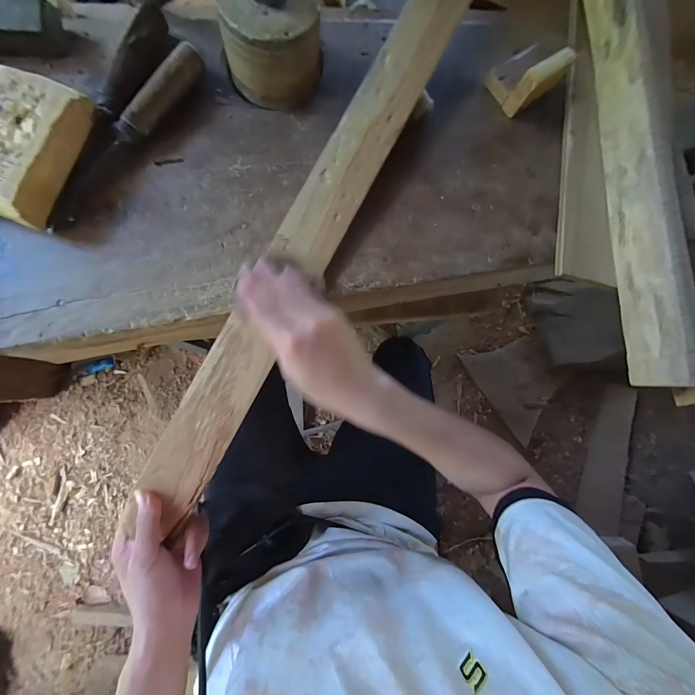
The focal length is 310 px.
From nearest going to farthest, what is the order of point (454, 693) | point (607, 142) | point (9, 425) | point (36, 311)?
1. point (454, 693)
2. point (36, 311)
3. point (607, 142)
4. point (9, 425)

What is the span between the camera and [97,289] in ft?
1.02

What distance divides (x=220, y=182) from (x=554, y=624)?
50.3 centimetres

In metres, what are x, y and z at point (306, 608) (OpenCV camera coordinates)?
(-0.040, 0.255, 0.302)

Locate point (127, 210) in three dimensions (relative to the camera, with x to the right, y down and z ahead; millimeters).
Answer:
(-230, -143, 323)

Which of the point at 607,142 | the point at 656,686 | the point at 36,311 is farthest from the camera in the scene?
the point at 607,142

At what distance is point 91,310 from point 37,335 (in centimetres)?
5.0

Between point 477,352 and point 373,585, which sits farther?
point 477,352

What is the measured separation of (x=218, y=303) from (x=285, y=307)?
82mm

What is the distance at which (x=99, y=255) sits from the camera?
314 mm

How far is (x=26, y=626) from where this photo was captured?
0.96 meters

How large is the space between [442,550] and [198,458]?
103.4cm

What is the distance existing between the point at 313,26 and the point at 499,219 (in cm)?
28.1

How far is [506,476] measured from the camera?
0.35 m

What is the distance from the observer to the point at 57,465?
97.9cm

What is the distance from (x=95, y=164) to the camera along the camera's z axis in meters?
0.31

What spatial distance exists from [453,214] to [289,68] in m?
0.23

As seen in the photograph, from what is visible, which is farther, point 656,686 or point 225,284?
point 225,284

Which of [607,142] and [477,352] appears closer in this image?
[607,142]

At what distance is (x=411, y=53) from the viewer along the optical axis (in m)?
0.35

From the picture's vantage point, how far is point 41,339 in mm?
299

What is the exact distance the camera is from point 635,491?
1.14m

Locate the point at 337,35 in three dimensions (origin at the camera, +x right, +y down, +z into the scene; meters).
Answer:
(-0.012, -0.391, 0.387)
